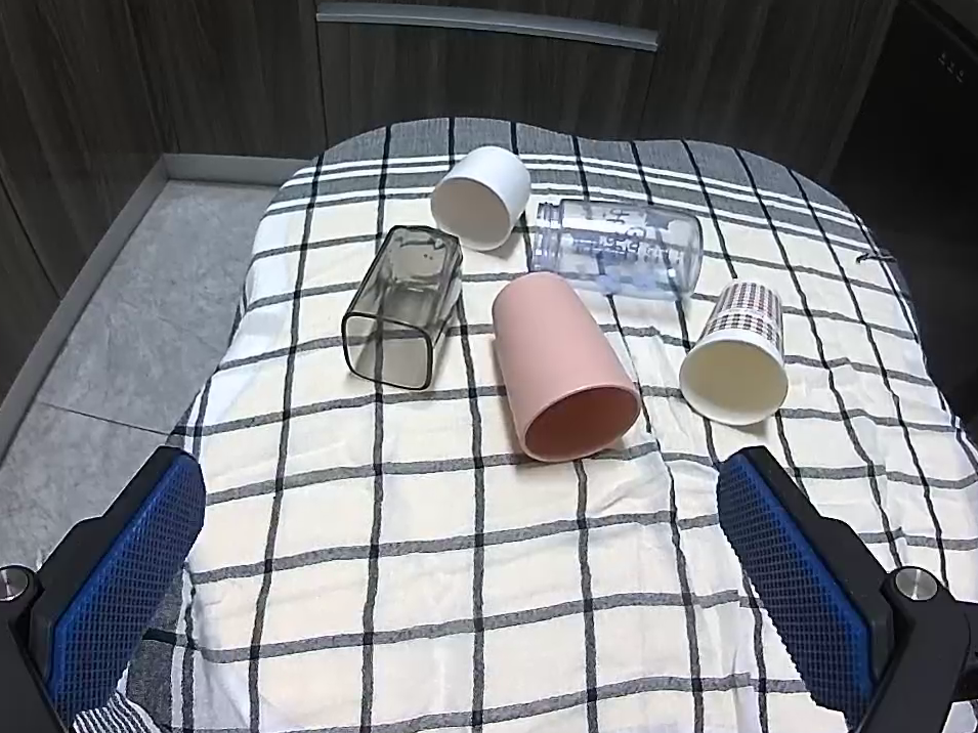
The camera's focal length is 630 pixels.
[request] Which lies at the greater depth: the white cup at 732,376 or the checked cloth?
[reply] white cup
[request] How wide must the gripper open to fit around the pink cup at 567,376 in millimeters? Number only.
[reply] 68
[request] How long is the pink cup at 567,376 physically in millimeters? Number only.
[reply] 119
[request] distance from camera to the pink cup at 567,376 in millimeters? Number only.
[reply] 339
